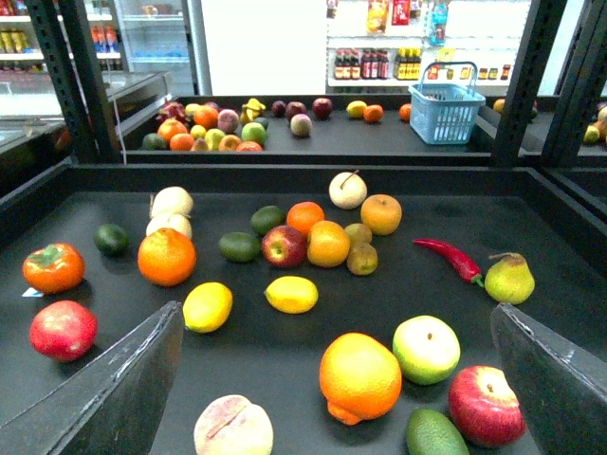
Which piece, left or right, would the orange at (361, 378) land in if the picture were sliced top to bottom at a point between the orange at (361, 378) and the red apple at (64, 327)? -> Right.
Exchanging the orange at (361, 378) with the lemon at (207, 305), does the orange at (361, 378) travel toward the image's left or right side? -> Left.
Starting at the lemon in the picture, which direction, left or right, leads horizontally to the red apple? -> Left.
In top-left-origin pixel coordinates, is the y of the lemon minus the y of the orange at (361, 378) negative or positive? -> Negative.
